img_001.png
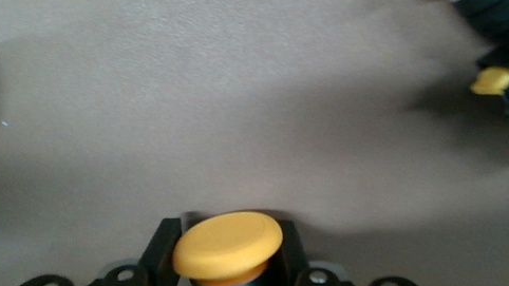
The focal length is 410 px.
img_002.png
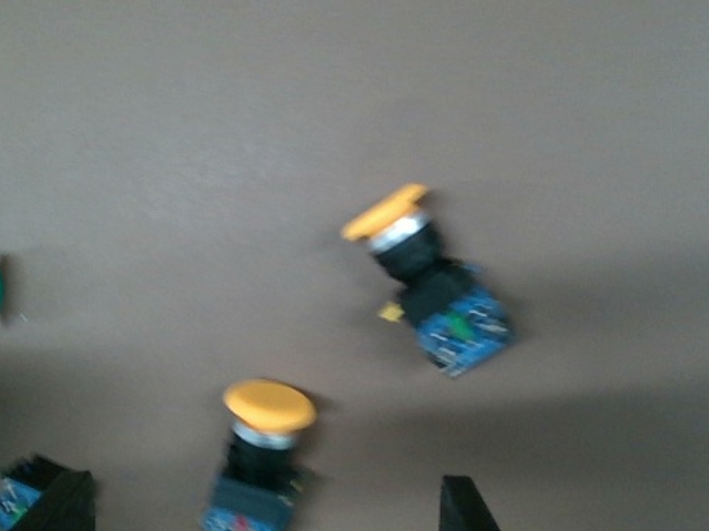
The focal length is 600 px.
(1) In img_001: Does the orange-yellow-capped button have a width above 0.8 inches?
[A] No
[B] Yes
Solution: [B] Yes
